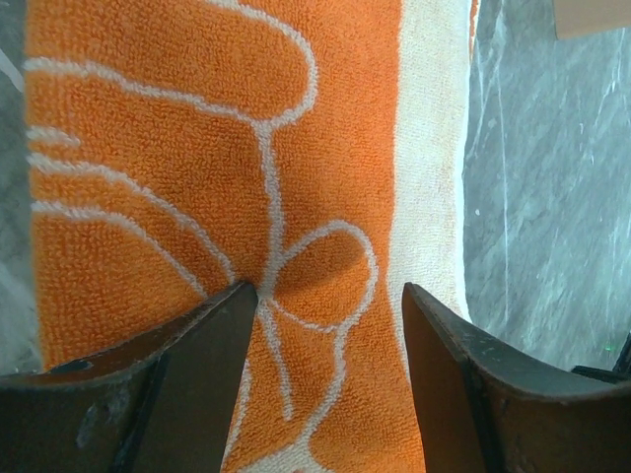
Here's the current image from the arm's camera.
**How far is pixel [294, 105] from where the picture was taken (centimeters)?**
13.8 centimeters

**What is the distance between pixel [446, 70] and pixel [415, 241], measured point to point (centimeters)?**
7.8 centimeters

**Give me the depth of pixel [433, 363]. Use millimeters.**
94 millimeters

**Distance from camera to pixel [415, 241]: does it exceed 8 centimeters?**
yes

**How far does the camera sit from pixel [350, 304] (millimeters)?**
164 millimeters

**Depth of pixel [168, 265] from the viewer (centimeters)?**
12.2 centimeters

